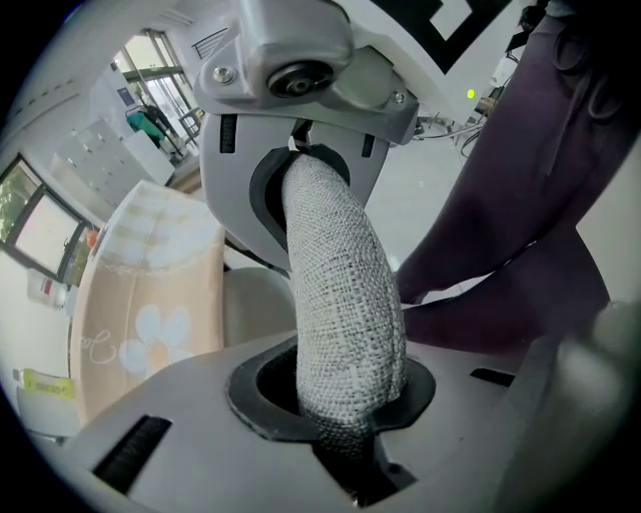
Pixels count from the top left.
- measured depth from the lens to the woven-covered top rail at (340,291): 5.2 centimeters
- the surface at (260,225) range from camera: 8.2 centimeters
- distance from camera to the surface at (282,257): 10.6 centimeters
